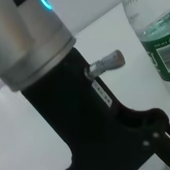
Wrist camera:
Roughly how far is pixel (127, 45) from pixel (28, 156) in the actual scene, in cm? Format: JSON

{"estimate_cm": 23.8}

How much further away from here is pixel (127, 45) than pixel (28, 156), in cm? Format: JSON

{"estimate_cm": 12.9}

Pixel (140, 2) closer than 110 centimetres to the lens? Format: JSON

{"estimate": true}

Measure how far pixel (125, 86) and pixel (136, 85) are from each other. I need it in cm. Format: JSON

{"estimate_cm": 1.7}

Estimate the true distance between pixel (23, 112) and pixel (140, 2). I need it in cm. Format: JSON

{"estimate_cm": 32.0}

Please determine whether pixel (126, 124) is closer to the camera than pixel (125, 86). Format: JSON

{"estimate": true}

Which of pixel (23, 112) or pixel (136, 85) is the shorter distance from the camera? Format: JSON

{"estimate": "pixel (136, 85)"}

